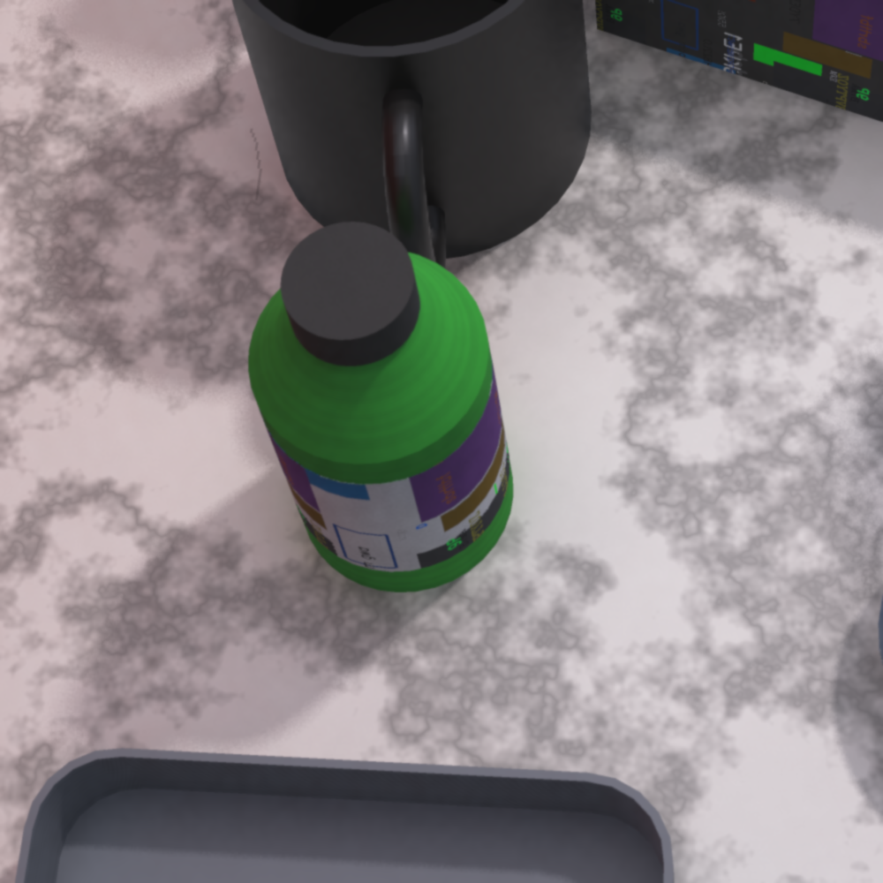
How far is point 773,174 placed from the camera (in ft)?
2.155

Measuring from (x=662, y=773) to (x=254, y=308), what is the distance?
17.5cm

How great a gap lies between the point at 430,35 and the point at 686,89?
3.01 inches

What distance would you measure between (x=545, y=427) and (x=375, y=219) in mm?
74

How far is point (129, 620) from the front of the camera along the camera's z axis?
61.9 centimetres

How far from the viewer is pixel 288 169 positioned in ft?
2.150

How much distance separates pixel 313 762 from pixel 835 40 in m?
0.242

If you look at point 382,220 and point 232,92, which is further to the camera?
point 232,92

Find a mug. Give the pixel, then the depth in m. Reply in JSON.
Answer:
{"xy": [434, 95], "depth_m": 0.583}

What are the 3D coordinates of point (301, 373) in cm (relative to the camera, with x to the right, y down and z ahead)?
(-3.2, -1.5, 53.5)

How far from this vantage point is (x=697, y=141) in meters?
0.664

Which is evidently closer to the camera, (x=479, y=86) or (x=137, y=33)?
(x=479, y=86)

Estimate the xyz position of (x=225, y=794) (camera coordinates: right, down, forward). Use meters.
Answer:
(-0.055, 0.089, 0.593)

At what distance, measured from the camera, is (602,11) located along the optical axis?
67.3 cm

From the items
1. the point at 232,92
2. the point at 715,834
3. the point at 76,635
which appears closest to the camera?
the point at 715,834

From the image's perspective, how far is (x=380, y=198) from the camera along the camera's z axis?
629 millimetres

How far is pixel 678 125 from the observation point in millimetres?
667

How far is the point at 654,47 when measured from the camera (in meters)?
0.678
